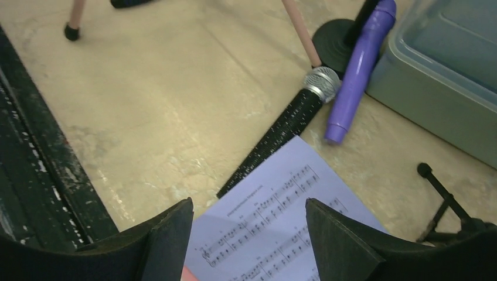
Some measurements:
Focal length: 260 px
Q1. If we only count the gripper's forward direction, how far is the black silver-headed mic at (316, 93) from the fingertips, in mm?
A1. 214 millimeters

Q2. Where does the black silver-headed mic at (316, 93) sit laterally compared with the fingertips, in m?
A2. 0.091 meters right

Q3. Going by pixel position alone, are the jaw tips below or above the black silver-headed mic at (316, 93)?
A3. below

